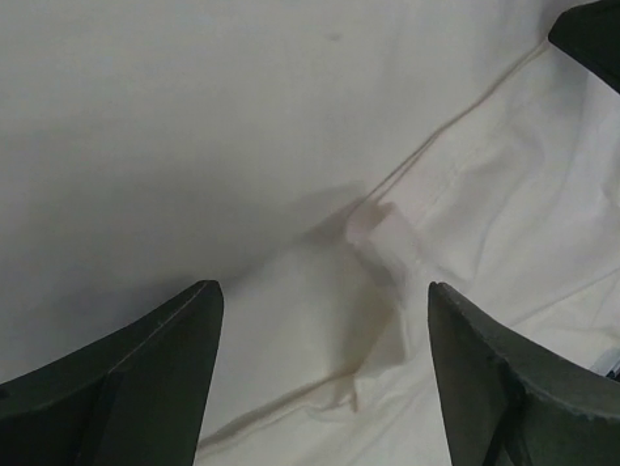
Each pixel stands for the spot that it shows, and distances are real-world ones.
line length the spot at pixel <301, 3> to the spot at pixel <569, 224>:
8.5in
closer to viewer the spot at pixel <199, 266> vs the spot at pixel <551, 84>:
the spot at pixel <199, 266>
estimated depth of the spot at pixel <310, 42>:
6.0in
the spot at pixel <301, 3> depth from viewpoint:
5.7in
